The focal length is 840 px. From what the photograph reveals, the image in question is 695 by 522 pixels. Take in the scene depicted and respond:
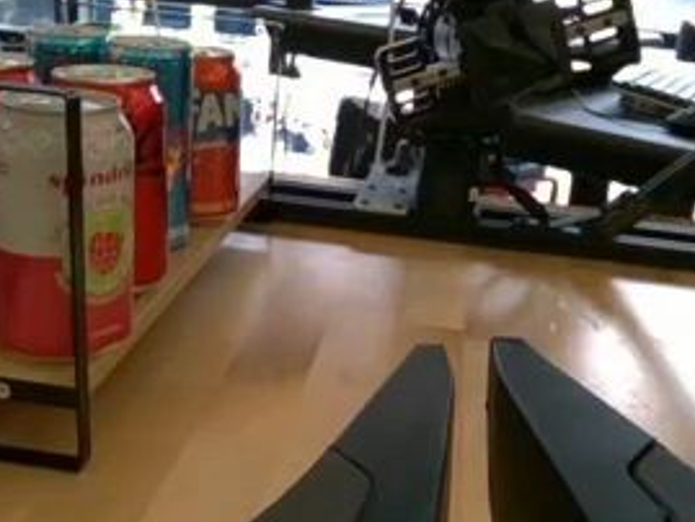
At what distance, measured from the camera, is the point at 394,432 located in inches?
3.03

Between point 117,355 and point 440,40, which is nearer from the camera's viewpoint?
point 117,355

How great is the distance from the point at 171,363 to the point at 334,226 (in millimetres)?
294

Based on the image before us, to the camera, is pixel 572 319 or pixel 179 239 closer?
pixel 179 239

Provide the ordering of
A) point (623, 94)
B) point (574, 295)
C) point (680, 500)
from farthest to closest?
point (623, 94), point (574, 295), point (680, 500)

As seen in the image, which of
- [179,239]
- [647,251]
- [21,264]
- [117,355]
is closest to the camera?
[21,264]

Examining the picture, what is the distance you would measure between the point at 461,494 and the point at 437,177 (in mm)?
398

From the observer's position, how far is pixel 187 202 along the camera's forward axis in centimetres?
53.9

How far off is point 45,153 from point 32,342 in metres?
0.093

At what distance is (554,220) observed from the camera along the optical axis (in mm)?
776

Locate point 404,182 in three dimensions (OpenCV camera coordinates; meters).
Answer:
(0.057, -0.079, 0.834)

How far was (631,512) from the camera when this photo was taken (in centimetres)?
6.2

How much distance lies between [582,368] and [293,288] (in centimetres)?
21.6

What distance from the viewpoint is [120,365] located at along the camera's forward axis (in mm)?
498

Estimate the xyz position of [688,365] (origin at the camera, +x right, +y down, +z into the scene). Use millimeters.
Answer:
(230, 70, 558)

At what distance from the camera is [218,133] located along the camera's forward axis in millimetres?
584

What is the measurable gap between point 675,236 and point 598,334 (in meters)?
0.236

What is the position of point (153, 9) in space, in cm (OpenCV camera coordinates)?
(-74.9, -97.8, 322.9)

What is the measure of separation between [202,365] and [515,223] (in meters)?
0.360

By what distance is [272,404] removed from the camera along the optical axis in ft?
1.556

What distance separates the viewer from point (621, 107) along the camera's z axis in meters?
1.099

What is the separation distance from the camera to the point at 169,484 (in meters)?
0.399

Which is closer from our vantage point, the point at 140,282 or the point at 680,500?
the point at 680,500
